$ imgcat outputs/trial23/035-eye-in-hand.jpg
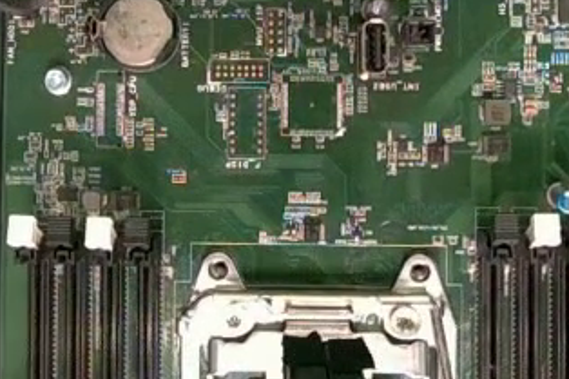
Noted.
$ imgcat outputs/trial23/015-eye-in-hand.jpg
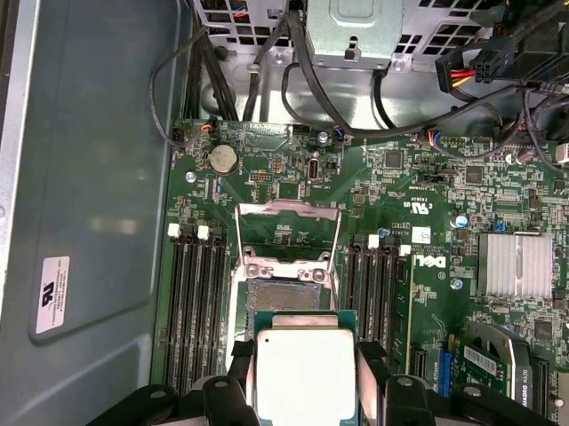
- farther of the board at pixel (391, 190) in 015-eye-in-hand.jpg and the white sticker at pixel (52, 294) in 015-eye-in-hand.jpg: board
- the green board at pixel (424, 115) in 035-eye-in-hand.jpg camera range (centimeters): 20
